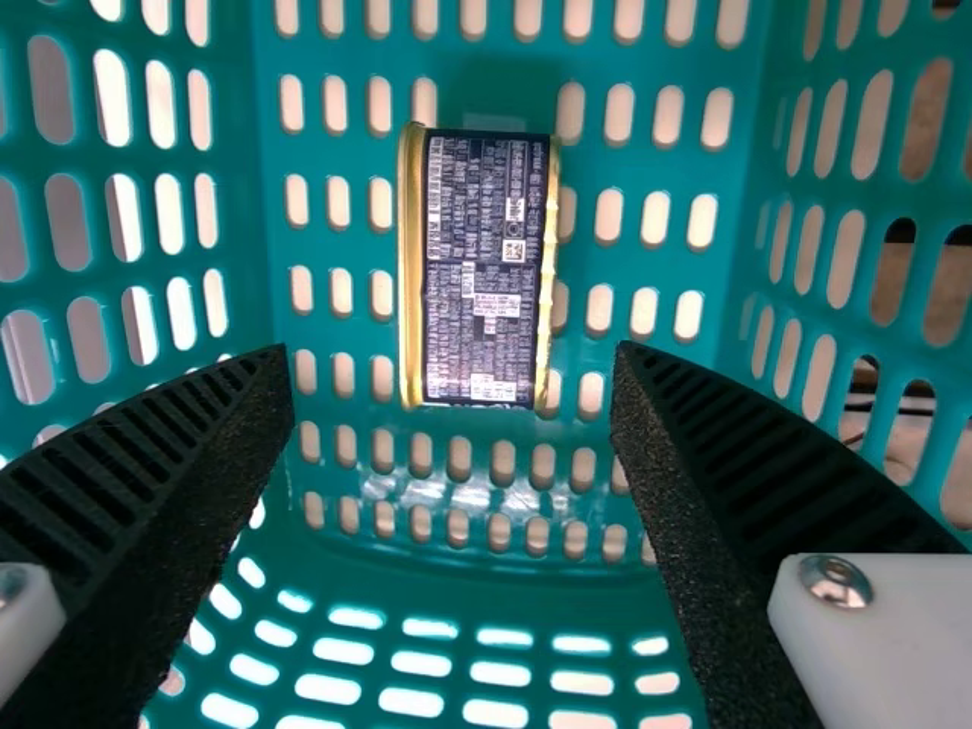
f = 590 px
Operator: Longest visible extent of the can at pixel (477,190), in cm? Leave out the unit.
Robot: 9.0
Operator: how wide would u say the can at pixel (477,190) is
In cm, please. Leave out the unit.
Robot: 5.1
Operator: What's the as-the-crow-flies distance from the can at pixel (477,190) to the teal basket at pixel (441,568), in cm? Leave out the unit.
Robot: 18.8
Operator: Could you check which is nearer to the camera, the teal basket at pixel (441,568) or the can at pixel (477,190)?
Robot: can
